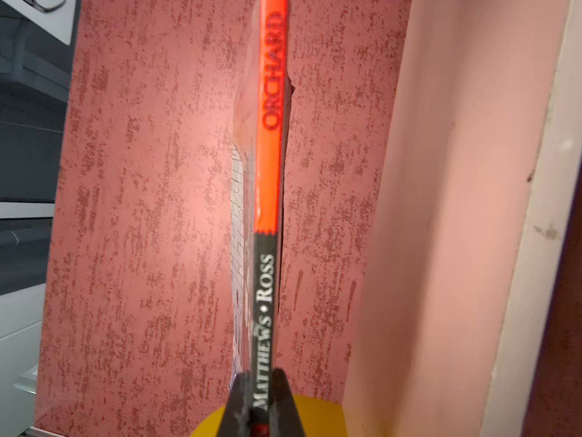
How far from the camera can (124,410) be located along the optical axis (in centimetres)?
53.2

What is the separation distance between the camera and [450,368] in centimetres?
13.4

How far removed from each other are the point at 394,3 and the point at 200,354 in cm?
63.6

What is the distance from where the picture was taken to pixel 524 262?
107mm

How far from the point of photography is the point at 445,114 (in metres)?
0.180

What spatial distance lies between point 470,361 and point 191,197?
1.518 ft

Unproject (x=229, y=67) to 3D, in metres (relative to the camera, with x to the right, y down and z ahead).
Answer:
(-0.108, -0.242, 0.507)

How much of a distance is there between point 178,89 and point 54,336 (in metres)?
0.489

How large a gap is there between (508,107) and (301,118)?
1.330 ft

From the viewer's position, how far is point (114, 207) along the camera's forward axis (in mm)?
513

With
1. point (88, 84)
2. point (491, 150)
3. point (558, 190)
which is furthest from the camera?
point (88, 84)

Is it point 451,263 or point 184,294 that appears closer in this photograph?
point 451,263

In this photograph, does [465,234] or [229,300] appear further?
[229,300]

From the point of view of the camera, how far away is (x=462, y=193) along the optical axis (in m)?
0.148

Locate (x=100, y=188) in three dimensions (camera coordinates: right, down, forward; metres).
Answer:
(-0.348, -0.051, 0.513)

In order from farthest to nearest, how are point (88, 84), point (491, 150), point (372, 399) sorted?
point (88, 84)
point (372, 399)
point (491, 150)

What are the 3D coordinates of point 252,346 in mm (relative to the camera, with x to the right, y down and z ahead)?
(-9, 27, 68)

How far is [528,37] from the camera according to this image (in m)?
0.120

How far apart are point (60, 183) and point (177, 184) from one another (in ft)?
0.750

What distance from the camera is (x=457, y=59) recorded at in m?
0.177

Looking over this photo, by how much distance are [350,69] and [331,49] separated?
0.144ft

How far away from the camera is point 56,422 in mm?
536

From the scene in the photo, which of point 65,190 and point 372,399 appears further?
point 65,190
